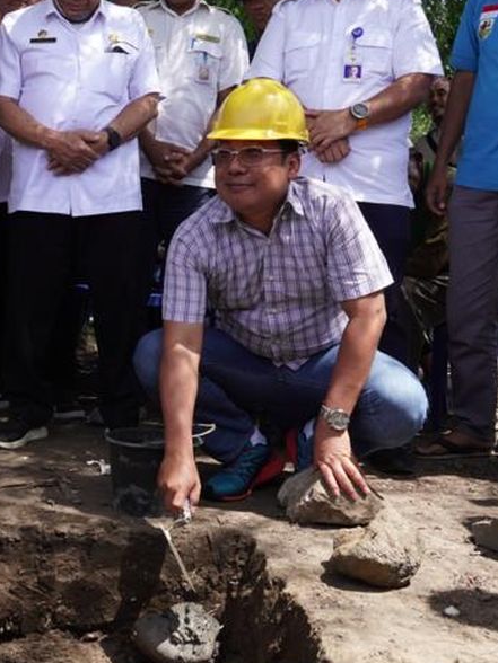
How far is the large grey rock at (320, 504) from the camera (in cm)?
401.6
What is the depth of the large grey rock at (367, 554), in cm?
356.8
